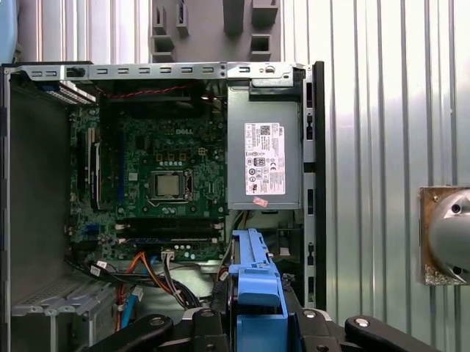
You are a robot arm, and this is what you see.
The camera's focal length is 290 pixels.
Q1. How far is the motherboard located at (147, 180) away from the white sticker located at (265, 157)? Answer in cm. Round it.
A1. That's roughly 22 centimeters.

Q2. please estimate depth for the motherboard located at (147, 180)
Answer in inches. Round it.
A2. Roughly 18 inches.

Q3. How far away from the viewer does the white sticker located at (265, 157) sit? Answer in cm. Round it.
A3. About 31 centimeters.

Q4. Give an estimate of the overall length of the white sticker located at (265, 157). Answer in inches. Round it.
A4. close to 3 inches

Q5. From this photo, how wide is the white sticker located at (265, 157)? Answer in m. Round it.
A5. 0.04 meters or so.

